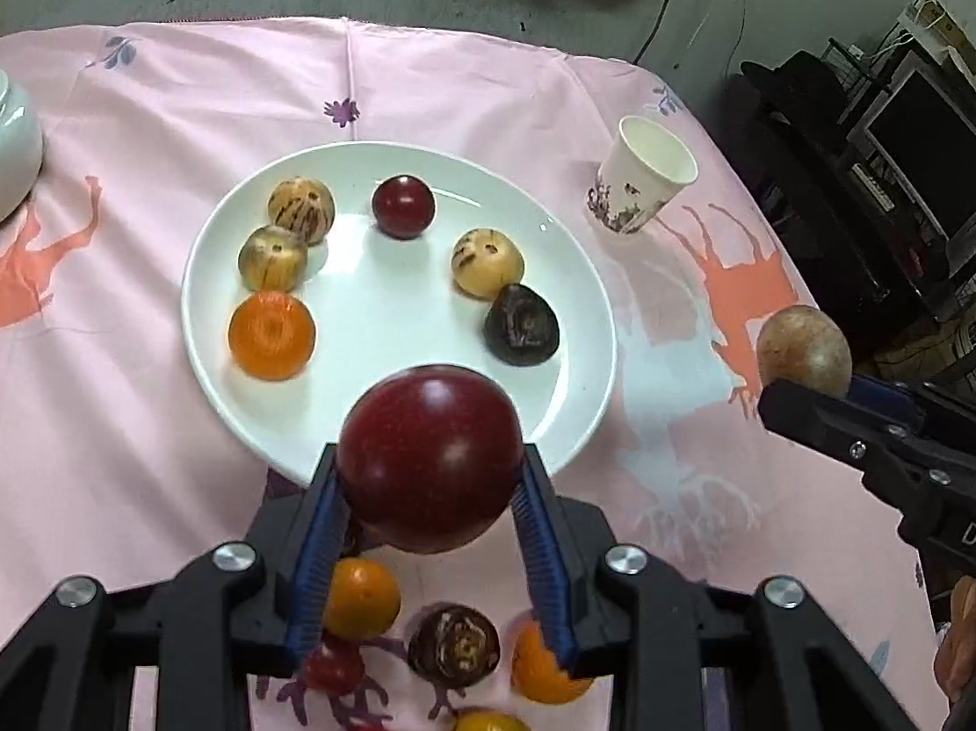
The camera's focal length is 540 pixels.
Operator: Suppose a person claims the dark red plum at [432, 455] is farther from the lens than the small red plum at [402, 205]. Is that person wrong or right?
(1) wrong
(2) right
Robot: (1) wrong
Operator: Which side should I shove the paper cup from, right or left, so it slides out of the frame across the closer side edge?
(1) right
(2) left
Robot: (2) left
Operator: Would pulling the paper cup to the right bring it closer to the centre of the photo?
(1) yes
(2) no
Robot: (2) no
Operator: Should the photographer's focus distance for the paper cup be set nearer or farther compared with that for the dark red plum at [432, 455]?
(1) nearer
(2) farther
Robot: (2) farther
